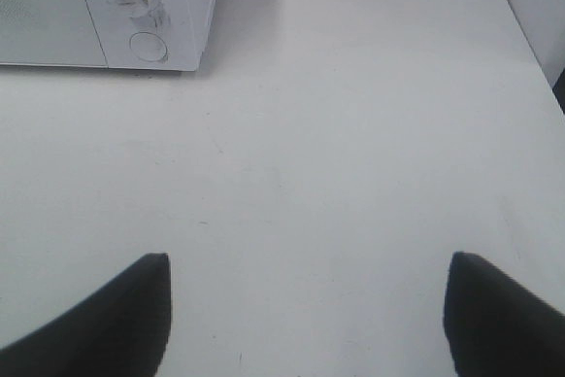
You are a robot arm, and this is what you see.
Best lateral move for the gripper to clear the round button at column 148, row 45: right.
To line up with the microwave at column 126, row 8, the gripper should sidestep left.
